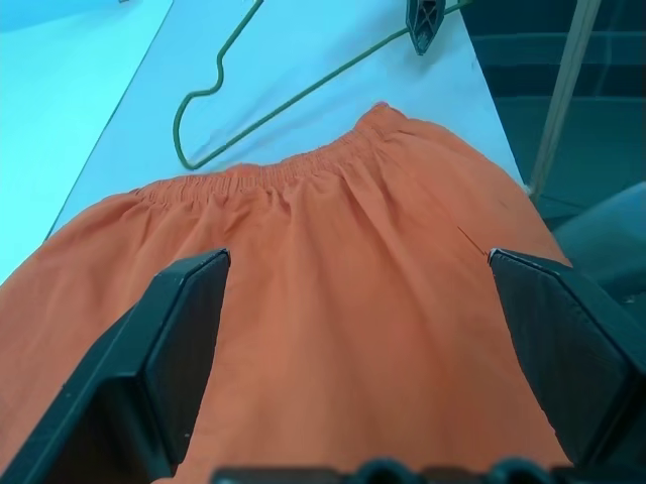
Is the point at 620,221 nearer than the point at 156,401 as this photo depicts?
No

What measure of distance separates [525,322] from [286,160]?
0.239m

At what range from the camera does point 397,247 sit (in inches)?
8.72

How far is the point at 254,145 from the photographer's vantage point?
34.5 centimetres

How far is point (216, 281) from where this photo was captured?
9.6 centimetres

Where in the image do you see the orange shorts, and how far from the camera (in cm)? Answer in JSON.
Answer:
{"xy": [333, 304], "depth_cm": 21.3}

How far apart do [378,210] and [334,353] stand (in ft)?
0.293

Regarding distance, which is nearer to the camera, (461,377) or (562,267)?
(562,267)

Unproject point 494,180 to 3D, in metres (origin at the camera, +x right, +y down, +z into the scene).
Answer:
(0.101, -0.036, 0.235)

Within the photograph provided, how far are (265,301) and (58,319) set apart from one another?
131 millimetres

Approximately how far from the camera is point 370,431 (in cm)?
17.5

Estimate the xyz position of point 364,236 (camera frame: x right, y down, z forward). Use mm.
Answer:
(25, -3, 238)

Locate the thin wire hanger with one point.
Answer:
[282,108]

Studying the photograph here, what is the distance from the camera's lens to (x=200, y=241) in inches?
9.93

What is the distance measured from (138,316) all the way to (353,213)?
189mm

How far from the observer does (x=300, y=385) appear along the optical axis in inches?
7.52

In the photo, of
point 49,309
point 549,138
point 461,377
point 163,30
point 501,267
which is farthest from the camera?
point 549,138

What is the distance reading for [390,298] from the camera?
8.36 inches

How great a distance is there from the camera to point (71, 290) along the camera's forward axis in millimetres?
252
